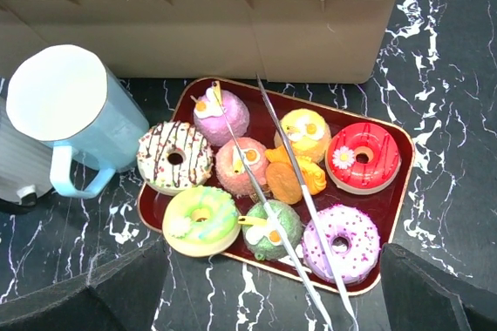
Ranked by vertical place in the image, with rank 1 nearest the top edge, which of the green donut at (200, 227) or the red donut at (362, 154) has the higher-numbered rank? The green donut
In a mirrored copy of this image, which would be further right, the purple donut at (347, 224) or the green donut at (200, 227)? The green donut
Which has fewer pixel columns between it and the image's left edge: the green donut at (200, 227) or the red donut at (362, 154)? The green donut
